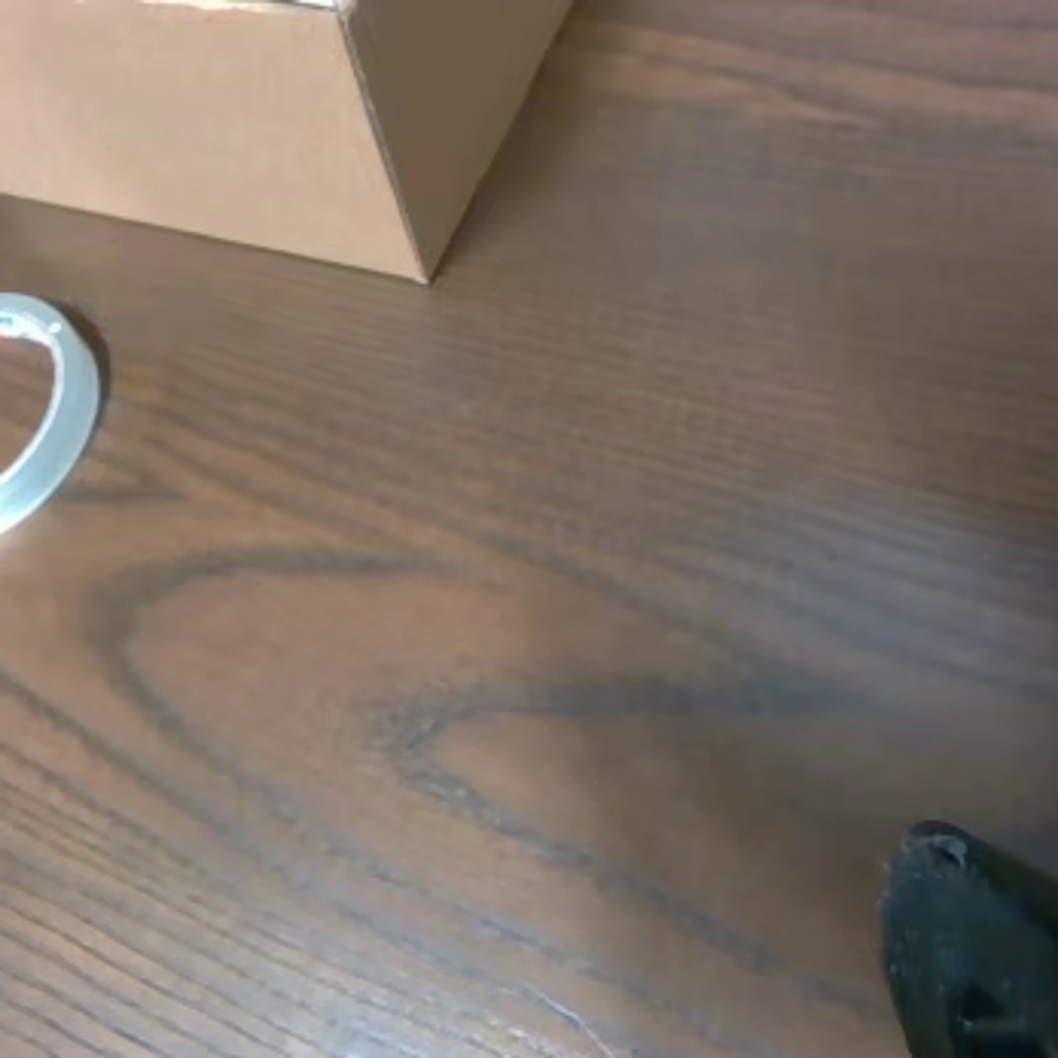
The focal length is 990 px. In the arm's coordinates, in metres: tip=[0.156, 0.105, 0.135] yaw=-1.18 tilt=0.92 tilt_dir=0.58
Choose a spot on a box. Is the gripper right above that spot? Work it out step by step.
Box: pixel (275, 123)
Going straight down, the gripper lands at: (551, 986)
Error right in the picture ≈ -0.056 m
Error up in the picture ≈ 0.218 m
Picture right, in the arm's axes = (cos(yaw), sin(yaw)) = (cos(-1.18), sin(-1.18)) = (0.381, -0.925)
Picture up, in the arm's axes = (-sin(yaw), cos(yaw)) = (0.925, 0.381)
Move = error right × picture right + error up × picture up = -0.056 × (0.381, -0.925) + 0.218 × (0.925, 0.381) = (0.180, 0.135) m
Goal = tip + move = (0.156, 0.105) + (0.180, 0.135) = (0.336, 0.240) m
Distance to move = √(0.180² + 0.135²) = 0.225 m
Lined up (within 0.02 m)? 0.225 ≥ 0.02, so no
